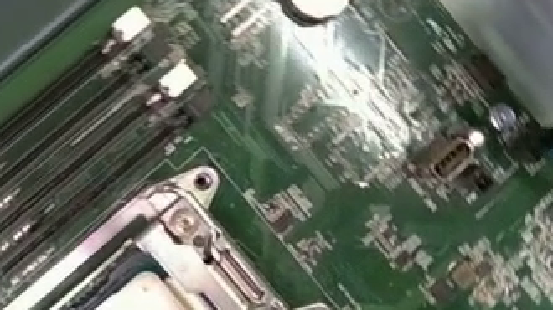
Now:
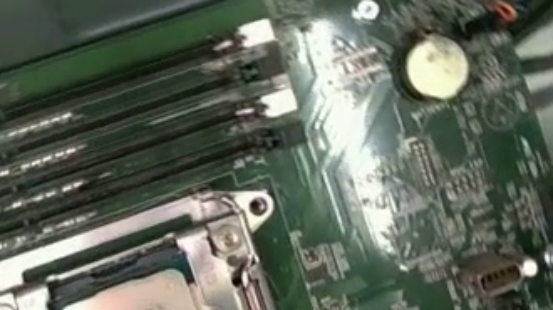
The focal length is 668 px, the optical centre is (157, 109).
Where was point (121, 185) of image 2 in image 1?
[66, 212]
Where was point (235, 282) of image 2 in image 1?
[207, 260]
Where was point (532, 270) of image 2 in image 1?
[478, 141]
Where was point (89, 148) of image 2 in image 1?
[24, 190]
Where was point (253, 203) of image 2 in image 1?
[198, 180]
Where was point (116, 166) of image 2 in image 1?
[56, 196]
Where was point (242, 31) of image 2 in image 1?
[116, 26]
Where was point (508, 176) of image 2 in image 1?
[428, 60]
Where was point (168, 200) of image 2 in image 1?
[116, 209]
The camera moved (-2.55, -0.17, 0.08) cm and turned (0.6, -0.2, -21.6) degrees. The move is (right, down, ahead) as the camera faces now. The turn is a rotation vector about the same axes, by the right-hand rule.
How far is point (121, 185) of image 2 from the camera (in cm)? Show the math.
Same point in image 1: (66, 212)
Lens distortion: small
Corrected for the turn = (66, 212) rotated by (-0.6, 0.2, 21.6) degrees = (35, 179)
Shift in x = 35 − 121 = -86 px
Pixels from centre = 35 − 157 = -122 px
Depth = (focal length × move right − pixels from centre × move ahead) / shift = (668 × (-2.55) − (-122) × 0.08) / (-86) = (-1703.4 − (-9.76)) / (-86) = -1693.64 / (-86) = 19.7 cm
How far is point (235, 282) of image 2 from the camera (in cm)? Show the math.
Same point in image 1: (207, 260)
Lens distortion: small
Corrected for the turn = (207, 260) rotated by (-0.6, 0.2, 21.6) degrees = (149, 275)
Shift in x = 149 − 235 = -86 px
Pixels from centre = 149 − 157 = -8 px
Depth = (focal length × move right − pixels from centre × move ahead) / shift = (668 × (-2.55) − (-8) × 0.08) / (-86) = (-1703.4 − (-0.64)) / (-86) = -1702.76 / (-86) = 19.8 cm
